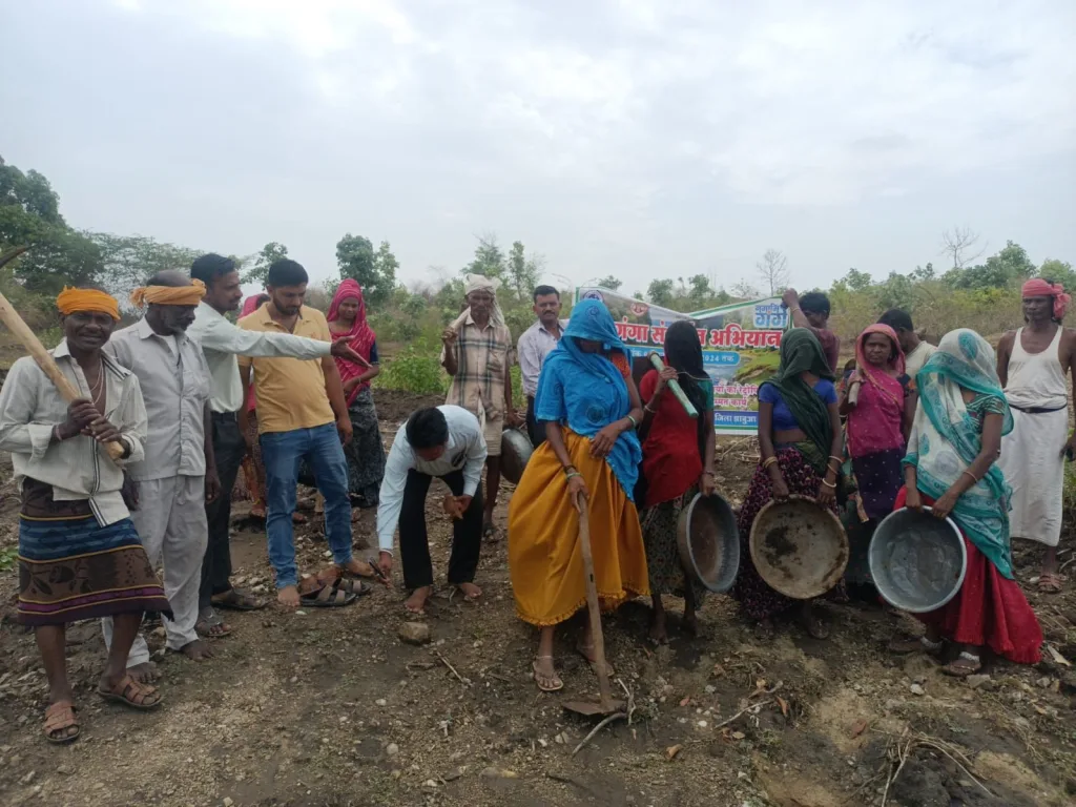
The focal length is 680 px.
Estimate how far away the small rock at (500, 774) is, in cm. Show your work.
Edge pixels: (480, 773), (520, 776)
Actual size ≈ 15.7 cm
Size in the image = √((520 − 480)² + (776 − 773)²) = 40 px
Depth = focal length × actual size / size in the image = 680 × 15.7 / 40 = 266.9 cm
